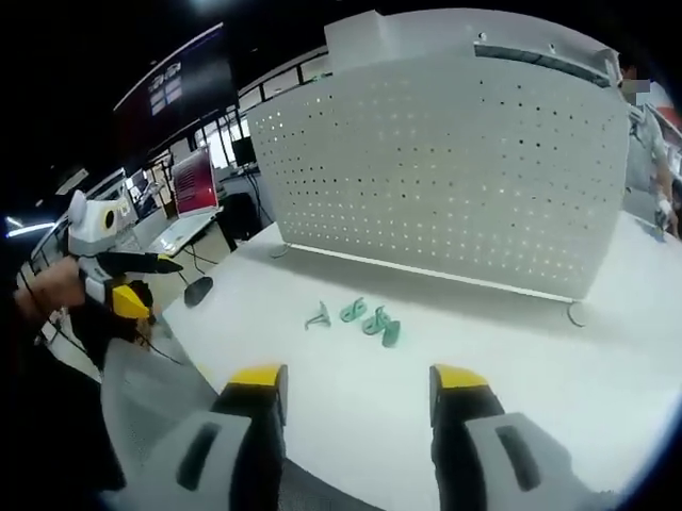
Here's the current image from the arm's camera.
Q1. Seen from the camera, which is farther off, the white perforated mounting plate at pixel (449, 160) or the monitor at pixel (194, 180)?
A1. The monitor

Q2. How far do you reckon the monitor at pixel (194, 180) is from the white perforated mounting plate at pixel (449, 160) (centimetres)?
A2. 84.1cm

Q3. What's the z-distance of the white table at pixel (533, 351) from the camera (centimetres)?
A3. 23.2cm

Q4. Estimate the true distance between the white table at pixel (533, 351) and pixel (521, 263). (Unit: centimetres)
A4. 14.5cm

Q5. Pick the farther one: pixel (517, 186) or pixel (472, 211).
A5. Pixel (472, 211)

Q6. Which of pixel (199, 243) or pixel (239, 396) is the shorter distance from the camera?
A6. Pixel (239, 396)

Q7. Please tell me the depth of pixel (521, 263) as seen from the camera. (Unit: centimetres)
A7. 29.8cm

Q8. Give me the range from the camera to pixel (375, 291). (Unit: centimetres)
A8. 40.2cm

